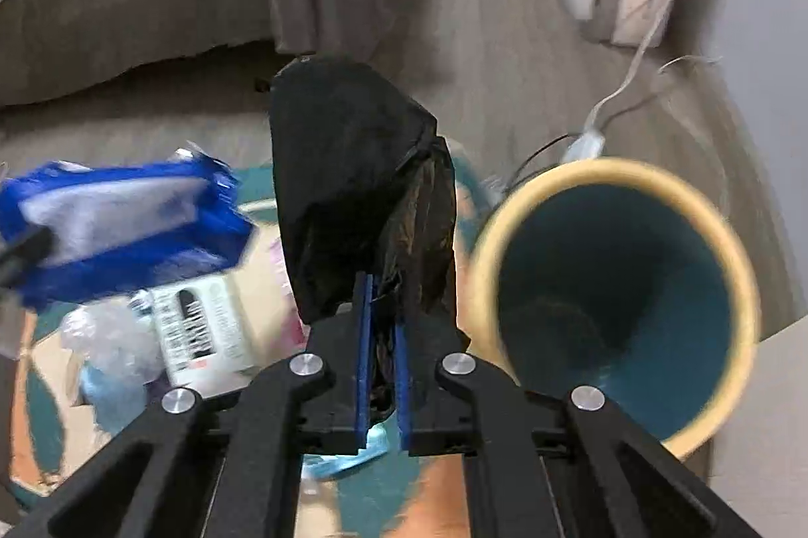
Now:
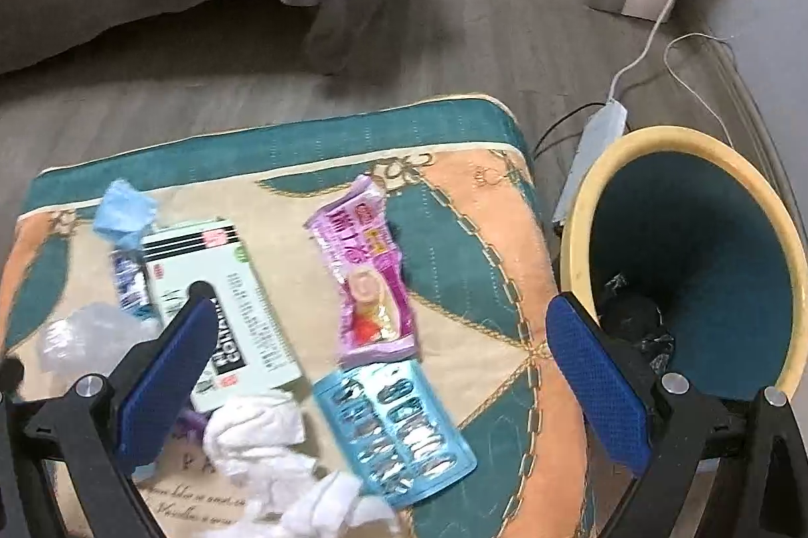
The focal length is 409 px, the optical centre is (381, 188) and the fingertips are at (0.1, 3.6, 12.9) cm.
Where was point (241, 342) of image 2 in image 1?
[213, 336]
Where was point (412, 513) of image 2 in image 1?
[336, 485]
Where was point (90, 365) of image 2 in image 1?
[98, 343]
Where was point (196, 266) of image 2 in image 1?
[183, 278]
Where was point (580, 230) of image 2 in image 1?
[486, 259]
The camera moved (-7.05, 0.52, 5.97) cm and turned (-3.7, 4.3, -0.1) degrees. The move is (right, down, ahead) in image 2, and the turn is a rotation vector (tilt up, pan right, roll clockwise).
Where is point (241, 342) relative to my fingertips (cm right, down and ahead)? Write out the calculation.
Same point in image 1: (213, 336)
Lens distortion: too large to triangulate
Estimated depth ≈ 23.2 cm
Right of the camera ≈ -8.8 cm
Down from the camera ≈ 9.6 cm
From the fingertips = (right, down, depth) - fingertips = (-8.8, 9.6, 23.2) - (0.1, 3.6, 12.9) = (-8.9, 6.0, 10.3) cm
Is that point where the fingertips would close? no
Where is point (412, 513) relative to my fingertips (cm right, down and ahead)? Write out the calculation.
Same point in image 1: (336, 485)
Lens distortion: too large to triangulate
Estimated depth ≈ 18.0 cm
Right of the camera ≈ 1.8 cm
Down from the camera ≈ 18.8 cm
From the fingertips = (right, down, depth) - fingertips = (1.8, 18.8, 18.0) - (0.1, 3.6, 12.9) = (1.7, 15.2, 5.1) cm
Is that point where the fingertips would close? no
